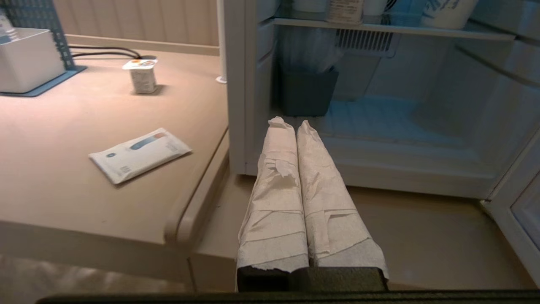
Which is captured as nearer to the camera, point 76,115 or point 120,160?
point 120,160

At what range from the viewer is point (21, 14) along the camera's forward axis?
24.87 inches

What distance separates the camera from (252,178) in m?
0.41

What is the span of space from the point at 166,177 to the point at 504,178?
445 mm

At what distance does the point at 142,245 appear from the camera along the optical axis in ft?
1.04

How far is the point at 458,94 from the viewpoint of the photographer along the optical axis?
1.403 feet

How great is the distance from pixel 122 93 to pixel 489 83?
687 millimetres

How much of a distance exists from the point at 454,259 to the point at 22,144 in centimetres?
65.5

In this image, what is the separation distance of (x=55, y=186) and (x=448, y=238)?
1.718 feet

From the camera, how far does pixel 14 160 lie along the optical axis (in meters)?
0.42

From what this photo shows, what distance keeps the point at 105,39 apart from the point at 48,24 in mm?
267

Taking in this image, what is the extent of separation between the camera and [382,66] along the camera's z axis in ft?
1.63

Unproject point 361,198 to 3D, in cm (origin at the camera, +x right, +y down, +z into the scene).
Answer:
(12.9, 6.3, 38.5)

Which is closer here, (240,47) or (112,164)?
(240,47)

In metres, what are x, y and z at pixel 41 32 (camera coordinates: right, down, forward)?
(-0.526, -0.278, 0.624)

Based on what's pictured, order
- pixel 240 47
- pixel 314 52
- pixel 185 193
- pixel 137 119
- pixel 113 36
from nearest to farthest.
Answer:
1. pixel 240 47
2. pixel 185 193
3. pixel 314 52
4. pixel 137 119
5. pixel 113 36

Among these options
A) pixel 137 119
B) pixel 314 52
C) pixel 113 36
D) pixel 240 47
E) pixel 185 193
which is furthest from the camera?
pixel 113 36

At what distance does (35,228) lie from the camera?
325 millimetres

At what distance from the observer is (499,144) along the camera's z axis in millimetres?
342

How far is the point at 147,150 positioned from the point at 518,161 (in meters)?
0.50

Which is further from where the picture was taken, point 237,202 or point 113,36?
point 113,36

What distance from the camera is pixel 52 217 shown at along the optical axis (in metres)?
0.33

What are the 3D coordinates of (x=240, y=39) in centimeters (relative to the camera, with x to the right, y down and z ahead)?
(-3.1, -11.9, 28.4)
